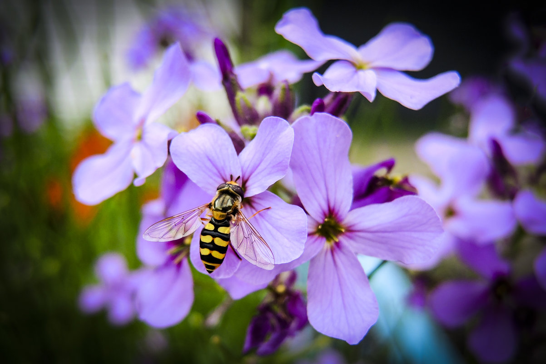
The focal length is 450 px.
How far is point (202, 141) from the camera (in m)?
0.043
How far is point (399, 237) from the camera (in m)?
0.044
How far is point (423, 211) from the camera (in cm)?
4.2
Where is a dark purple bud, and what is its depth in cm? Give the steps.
Position in the image: (228, 77)
Endpoints: (218, 38), (240, 124)
Apparent span = √((240 − 218)² + (124 − 38)²) = 89 px
True span ≈ 1.1 cm
Distance from the camera = focal length × true span / apparent span = 450 × 1.1 / 89 = 5.6 cm
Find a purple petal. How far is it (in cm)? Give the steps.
Position in the image: (322, 165)
Endpoints: (317, 112), (324, 220)
Apparent span = √((324 − 317)² + (220 − 112)²) = 108 px
True span ≈ 1.0 cm
Distance from the camera = focal length × true span / apparent span = 450 × 1.0 / 108 = 4.2 cm
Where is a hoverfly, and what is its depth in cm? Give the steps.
Position in the image: (217, 230)
Endpoints: (146, 229), (268, 245)
Apparent span = √((268 − 146)² + (245 − 229)²) = 123 px
True span ≈ 1.2 cm
Distance from the camera = focal length × true span / apparent span = 450 × 1.2 / 123 = 4.4 cm
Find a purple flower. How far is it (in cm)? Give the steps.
Position in the image: (349, 229)
Endpoints: (326, 114), (367, 331)
Apparent span = √((367 − 326)² + (331 − 114)²) = 221 px
True span ≈ 2.1 cm
Distance from the camera = focal length × true span / apparent span = 450 × 2.1 / 221 = 4.3 cm
